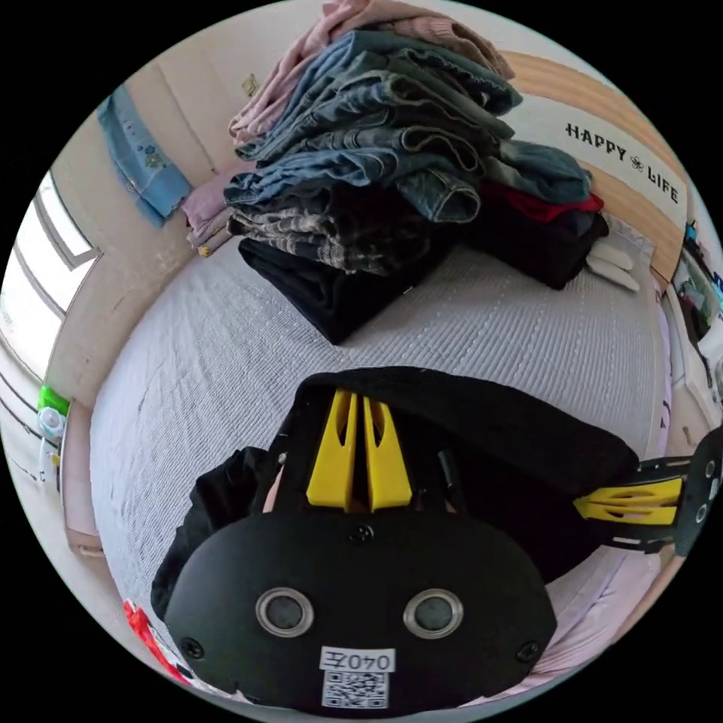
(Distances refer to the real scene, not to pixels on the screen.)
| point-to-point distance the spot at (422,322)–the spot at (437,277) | 12 cm. |
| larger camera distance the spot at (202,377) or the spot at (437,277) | The spot at (202,377). |
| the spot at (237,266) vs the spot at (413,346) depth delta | 40 cm. |
